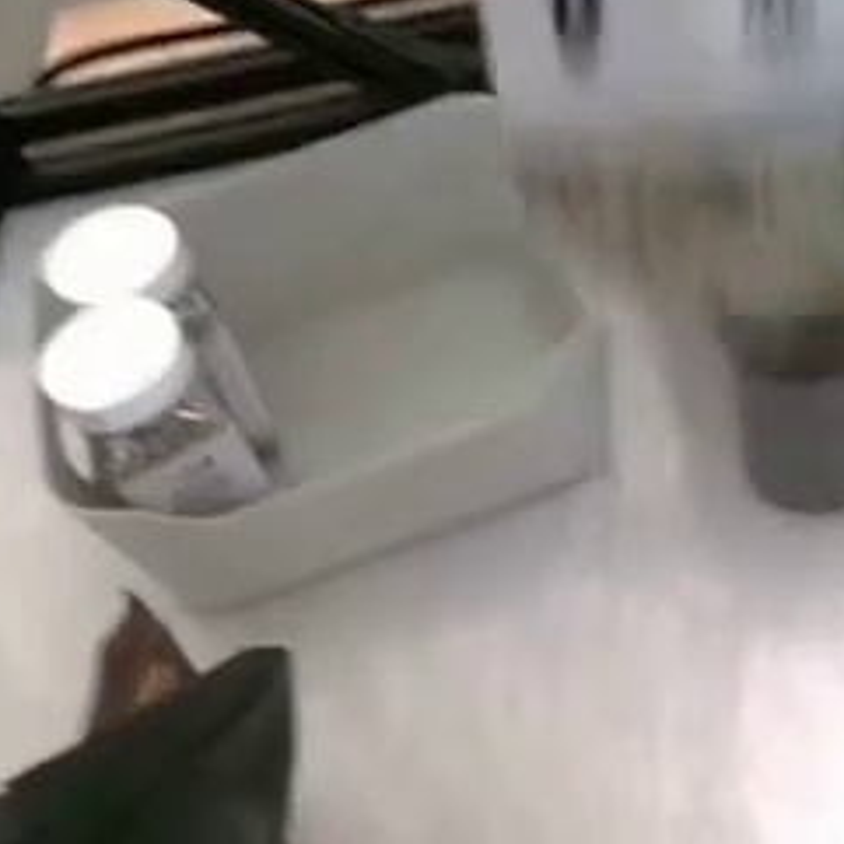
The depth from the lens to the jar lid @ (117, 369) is 342 millimetres.
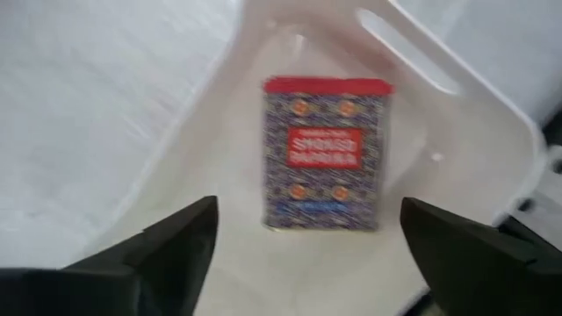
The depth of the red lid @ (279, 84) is 138 millimetres.
